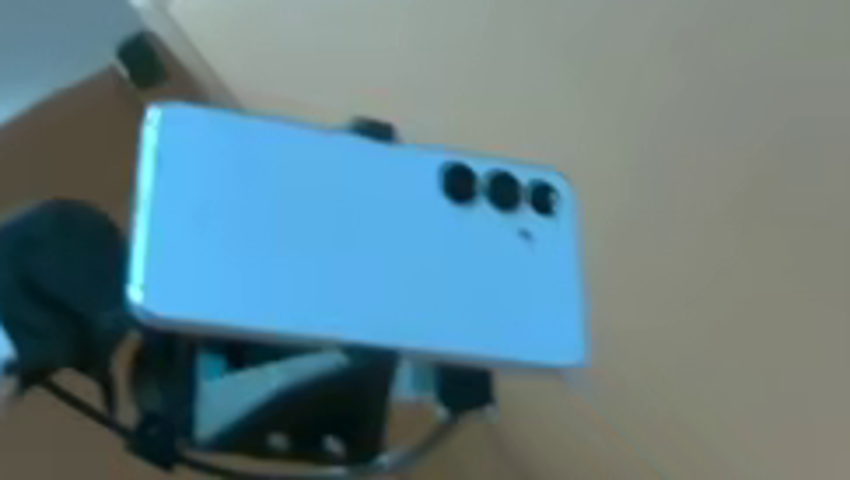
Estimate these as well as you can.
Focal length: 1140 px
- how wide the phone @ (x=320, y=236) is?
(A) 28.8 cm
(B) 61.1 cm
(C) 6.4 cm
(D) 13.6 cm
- (C)
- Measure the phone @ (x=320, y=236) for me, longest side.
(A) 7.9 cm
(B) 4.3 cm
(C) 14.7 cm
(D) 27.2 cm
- (C)
